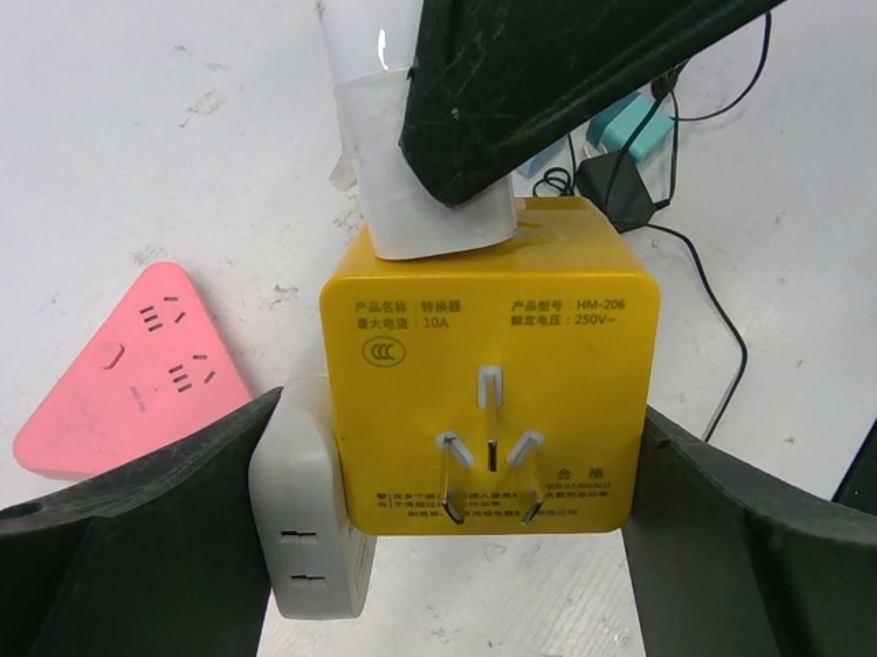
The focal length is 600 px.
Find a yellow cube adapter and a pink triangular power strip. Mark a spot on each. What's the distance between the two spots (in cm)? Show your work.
Yellow cube adapter: pixel (489, 341), depth ≈ 10.0 cm
Pink triangular power strip: pixel (151, 382), depth ≈ 32.9 cm
Difference in the image plane ≈ 18.5 cm
Depth difference = 32.9 - 10.0 = 22.9 cm
Straight-line distance = sqrt(difference in the image plane^2 + depth difference^2) = sqrt(18.5^2 + 22.9^2) = 29.4 cm
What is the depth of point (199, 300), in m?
0.35
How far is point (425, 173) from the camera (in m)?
0.09
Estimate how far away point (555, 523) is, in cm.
12.1
